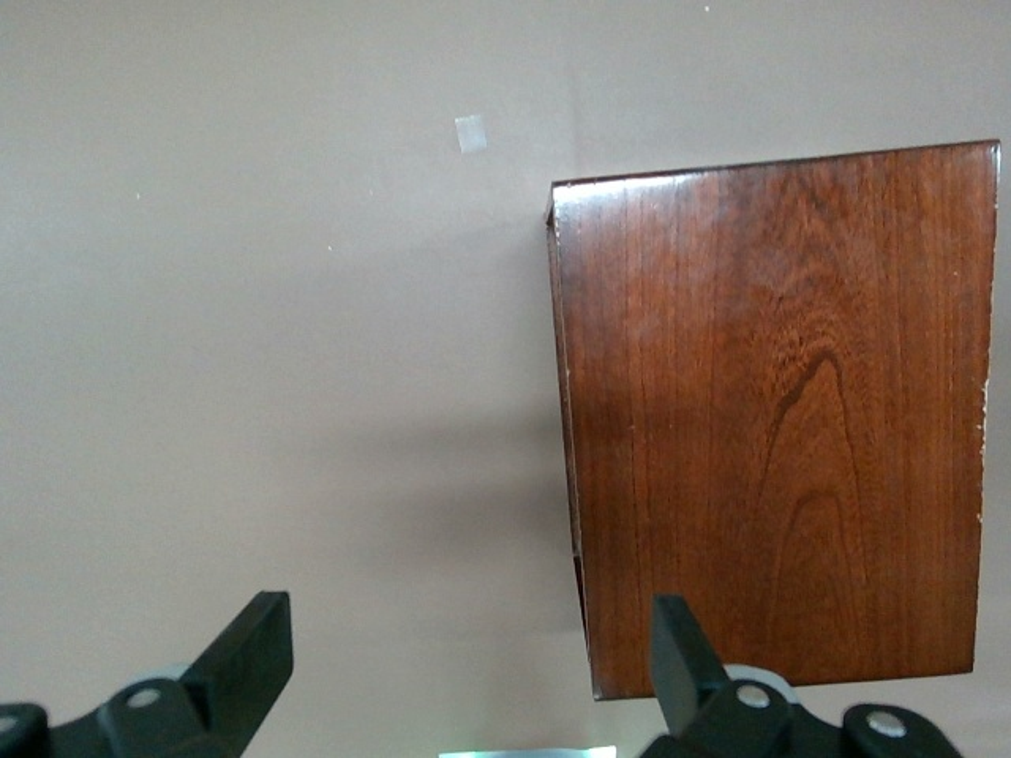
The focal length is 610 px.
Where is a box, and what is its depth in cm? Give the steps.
Pixel: (774, 411)
Opposite edges: (769, 163), (813, 684)
Size in pixels = sqrt((813 - 769)**2 + (684 - 163)**2) = 523 px
Actual size ~ 34.0 cm
Depth = focal length * actual size / size in pixels = 610 * 34.0 / 523 = 39.7 cm
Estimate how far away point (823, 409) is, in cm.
37.5
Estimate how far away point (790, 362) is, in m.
0.37
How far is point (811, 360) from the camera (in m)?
0.37
